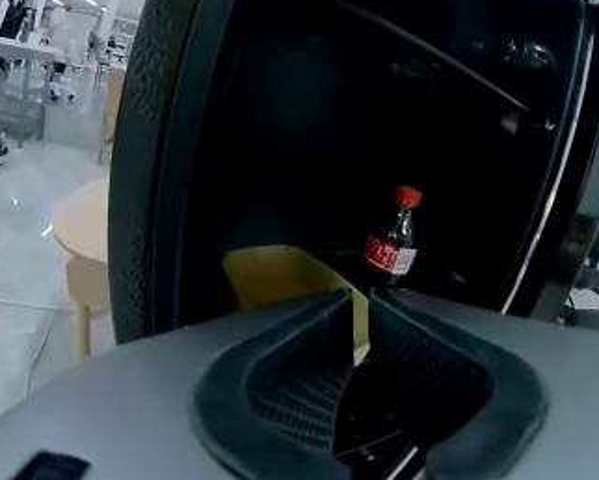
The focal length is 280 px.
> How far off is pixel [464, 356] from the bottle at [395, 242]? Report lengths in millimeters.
250
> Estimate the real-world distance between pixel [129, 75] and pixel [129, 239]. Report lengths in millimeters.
60
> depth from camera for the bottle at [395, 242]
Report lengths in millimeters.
307
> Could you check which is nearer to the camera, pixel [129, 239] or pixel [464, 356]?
pixel [464, 356]
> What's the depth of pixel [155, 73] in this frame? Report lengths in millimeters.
81
